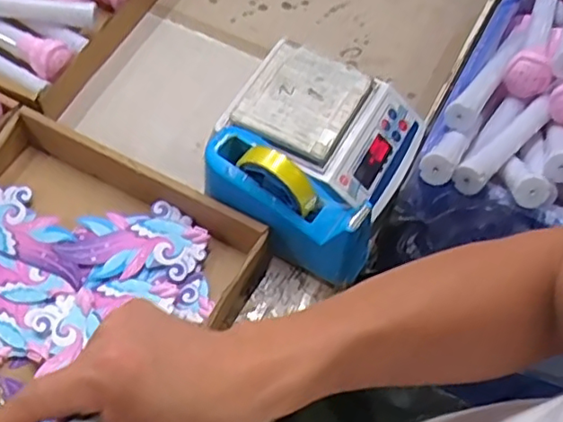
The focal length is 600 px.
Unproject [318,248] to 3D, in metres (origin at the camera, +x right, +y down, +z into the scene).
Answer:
(0.039, 0.041, 0.641)

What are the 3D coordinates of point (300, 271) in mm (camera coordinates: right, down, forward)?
(21, 71, 686)

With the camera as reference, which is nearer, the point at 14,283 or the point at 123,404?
the point at 123,404

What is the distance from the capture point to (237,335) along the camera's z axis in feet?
0.991

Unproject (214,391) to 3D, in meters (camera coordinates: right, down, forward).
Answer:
(-0.031, 0.082, 0.265)

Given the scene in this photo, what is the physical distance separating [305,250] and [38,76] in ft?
1.406

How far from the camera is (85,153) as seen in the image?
0.717 meters

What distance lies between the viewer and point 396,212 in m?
0.749

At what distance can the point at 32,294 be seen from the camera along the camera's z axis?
0.648 meters

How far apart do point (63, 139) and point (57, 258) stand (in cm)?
14.8

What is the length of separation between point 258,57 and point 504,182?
399 millimetres

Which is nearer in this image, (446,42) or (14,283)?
(14,283)

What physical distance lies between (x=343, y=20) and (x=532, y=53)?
29.5cm

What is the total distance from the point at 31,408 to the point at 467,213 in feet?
1.759

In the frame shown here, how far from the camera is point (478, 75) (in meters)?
0.733

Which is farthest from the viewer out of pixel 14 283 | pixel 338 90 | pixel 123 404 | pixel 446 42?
pixel 446 42

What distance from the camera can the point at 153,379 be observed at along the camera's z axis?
24.8 cm

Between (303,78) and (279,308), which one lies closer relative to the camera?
(279,308)

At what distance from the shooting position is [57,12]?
0.819m

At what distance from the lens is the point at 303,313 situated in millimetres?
325

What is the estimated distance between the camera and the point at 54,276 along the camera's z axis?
0.662 meters

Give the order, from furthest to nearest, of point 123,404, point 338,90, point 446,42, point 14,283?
point 446,42
point 338,90
point 14,283
point 123,404

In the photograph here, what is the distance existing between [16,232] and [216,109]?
0.973ft
